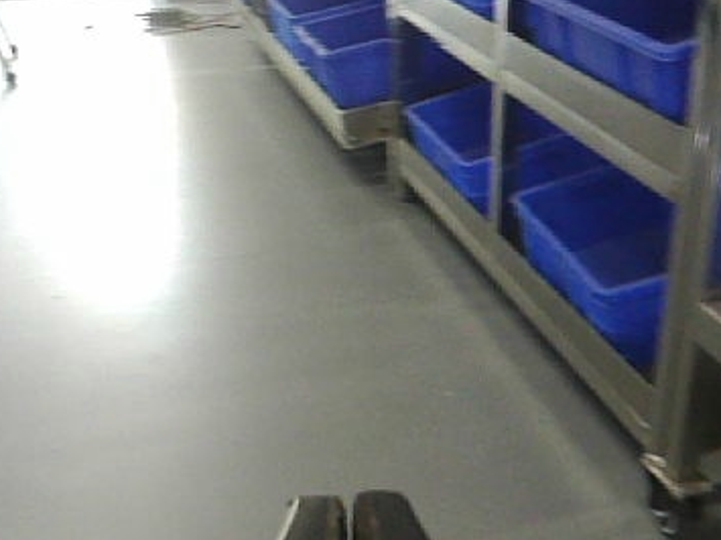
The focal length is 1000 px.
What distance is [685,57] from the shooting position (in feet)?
4.338

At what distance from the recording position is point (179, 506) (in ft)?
5.219

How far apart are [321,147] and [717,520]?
1.885 metres

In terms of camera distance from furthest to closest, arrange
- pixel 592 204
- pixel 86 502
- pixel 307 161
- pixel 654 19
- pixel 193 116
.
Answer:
1. pixel 193 116
2. pixel 307 161
3. pixel 592 204
4. pixel 654 19
5. pixel 86 502

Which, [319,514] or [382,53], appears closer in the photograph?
[319,514]

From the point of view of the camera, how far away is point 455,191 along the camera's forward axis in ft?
7.500

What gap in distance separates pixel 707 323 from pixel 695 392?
0.130 m

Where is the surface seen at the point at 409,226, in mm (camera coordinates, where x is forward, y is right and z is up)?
(2575, 125, 111)

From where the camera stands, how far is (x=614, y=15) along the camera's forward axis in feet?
5.765

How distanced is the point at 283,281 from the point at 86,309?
443 mm

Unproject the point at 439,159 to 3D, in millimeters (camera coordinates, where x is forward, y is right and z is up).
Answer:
(2354, 184, 257)

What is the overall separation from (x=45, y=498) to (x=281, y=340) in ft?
2.011

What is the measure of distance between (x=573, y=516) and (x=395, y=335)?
2.063 feet

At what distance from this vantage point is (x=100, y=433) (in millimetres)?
1782

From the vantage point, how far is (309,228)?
2.583m

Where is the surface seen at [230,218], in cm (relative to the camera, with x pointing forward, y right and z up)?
(265.1, -34.2, 13.6)

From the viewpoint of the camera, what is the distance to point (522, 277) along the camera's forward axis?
195.1cm

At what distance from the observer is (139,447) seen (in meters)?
1.736

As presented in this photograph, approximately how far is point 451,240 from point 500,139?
531 millimetres

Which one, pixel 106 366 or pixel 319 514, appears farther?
pixel 106 366

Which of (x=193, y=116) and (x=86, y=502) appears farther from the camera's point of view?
(x=193, y=116)

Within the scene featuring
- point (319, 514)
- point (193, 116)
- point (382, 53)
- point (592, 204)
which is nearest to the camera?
point (319, 514)

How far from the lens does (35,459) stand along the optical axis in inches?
67.31
